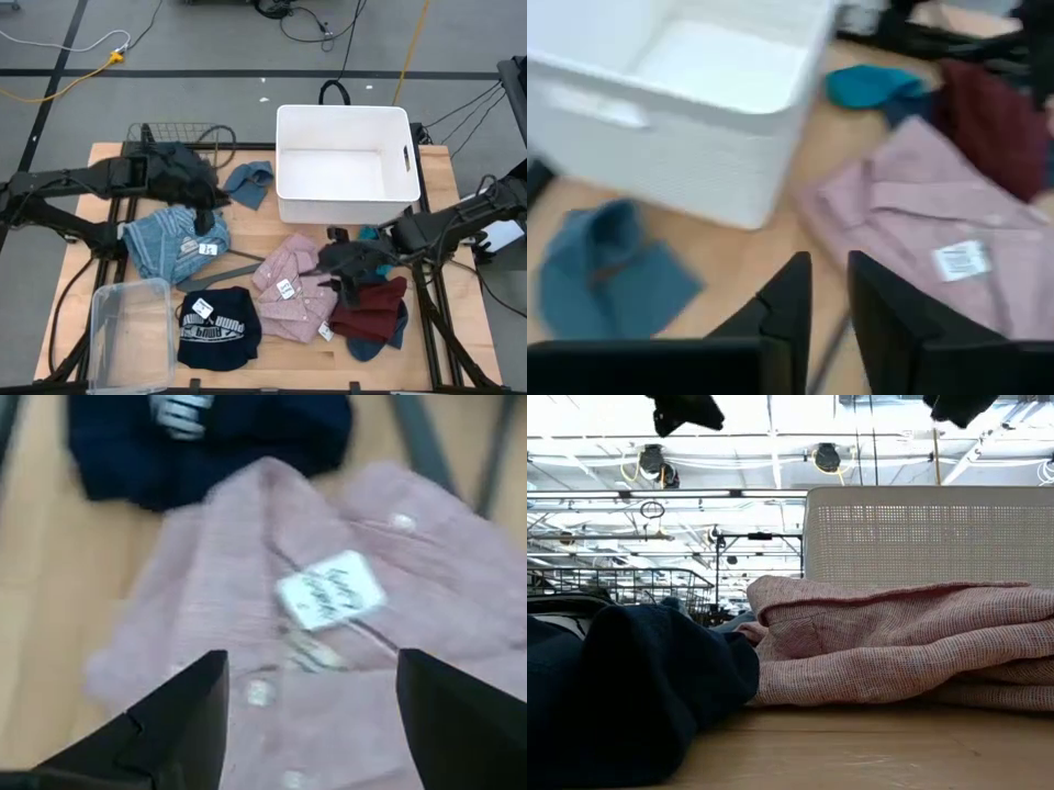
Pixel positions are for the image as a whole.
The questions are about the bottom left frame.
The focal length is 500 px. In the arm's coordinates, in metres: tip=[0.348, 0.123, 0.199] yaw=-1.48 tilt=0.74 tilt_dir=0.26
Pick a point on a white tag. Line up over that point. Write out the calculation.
White tag: pixel (331, 590)
Going straight down, the gripper lands at: (330, 728)
Gap right in the image ≈ 0.004 m
Gap up in the image ≈ 0.072 m
Image right, in the arm's axes = (cos(yaw), sin(yaw)) = (cos(-1.48), sin(-1.48)) = (0.091, -0.996)
Image up, in the arm's axes = (-sin(yaw), cos(yaw)) = (0.996, 0.091)
Move = gap right * image right + gap up * image up = 0.004 * (0.091, -0.996) + 0.072 * (0.996, 0.091) = (0.072, 0.003) m
Goal = tip + move = (0.348, 0.123) + (0.072, 0.003) = (0.420, 0.126) m
Distance to move = sqrt(0.072^2 + 0.003^2) = 0.072 m
Lined up already (within 0.02 m)? 0.072 >= 0.02, so no
